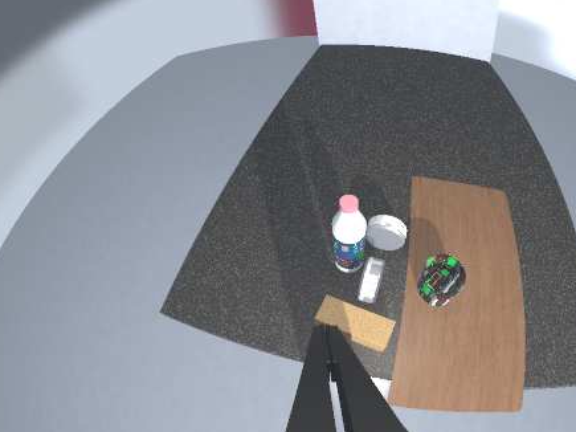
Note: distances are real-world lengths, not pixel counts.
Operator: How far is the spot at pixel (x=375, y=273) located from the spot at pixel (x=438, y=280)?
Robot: 164 mm.
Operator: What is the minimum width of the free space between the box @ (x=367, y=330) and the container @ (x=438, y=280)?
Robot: 87 mm.
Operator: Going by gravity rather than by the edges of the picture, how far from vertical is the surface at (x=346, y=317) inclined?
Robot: 90°.
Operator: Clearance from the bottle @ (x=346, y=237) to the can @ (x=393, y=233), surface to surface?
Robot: 19 mm.
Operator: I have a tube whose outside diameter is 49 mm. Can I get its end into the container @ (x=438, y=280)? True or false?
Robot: True.
